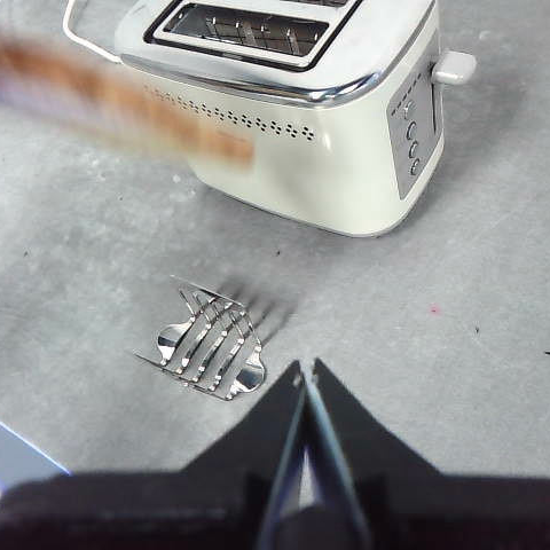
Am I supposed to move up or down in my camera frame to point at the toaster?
up
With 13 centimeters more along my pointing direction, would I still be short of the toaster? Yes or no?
yes
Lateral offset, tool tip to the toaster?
right by 1.4 centimeters
